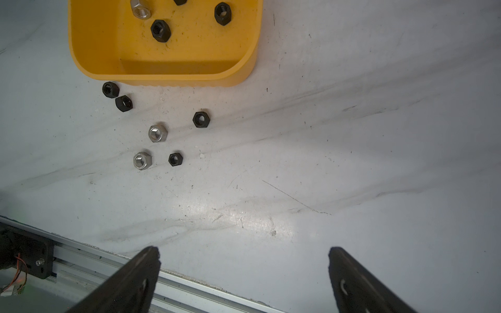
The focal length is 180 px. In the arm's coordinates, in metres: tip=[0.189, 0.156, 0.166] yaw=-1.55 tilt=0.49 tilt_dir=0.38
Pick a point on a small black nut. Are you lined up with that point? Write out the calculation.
Small black nut: pixel (110, 88)
Where the gripper would land: (265, 194)
Gap right in the picture ≈ -0.249 m
Gap up in the picture ≈ 0.151 m
Picture right, in the arm's axes = (cos(yaw), sin(yaw)) = (cos(-1.55), sin(-1.55)) = (0.021, -1.000)
Picture up, in the arm's axes = (-sin(yaw), cos(yaw)) = (1.000, 0.021)
Move = gap right · picture right + gap up · picture up = -0.249 · (0.021, -1.000) + 0.151 · (1.000, 0.021) = (0.146, 0.252) m
New position = tip + move = (0.189, 0.156) + (0.146, 0.252) = (0.335, 0.408) m
Distance to move = √(0.146² + 0.252²) = 0.291 m
Lined up (within 0.02 m)? 0.291 ≥ 0.02, so no
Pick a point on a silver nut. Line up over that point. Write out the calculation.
Silver nut: pixel (157, 133)
Where the gripper would land: (265, 194)
Gap right in the picture ≈ -0.167 m
Gap up in the picture ≈ 0.082 m
Picture right, in the arm's axes = (cos(yaw), sin(yaw)) = (cos(-1.55), sin(-1.55)) = (0.021, -1.000)
Picture up, in the arm's axes = (-sin(yaw), cos(yaw)) = (1.000, 0.021)
Move = gap right · picture right + gap up · picture up = -0.167 · (0.021, -1.000) + 0.082 · (1.000, 0.021) = (0.078, 0.169) m
New position = tip + move = (0.189, 0.156) + (0.078, 0.169) = (0.267, 0.325) m
Distance to move = √(0.078² + 0.169²) = 0.186 m
Lined up before moving (within 0.02 m)? 0.186 ≥ 0.02, so no
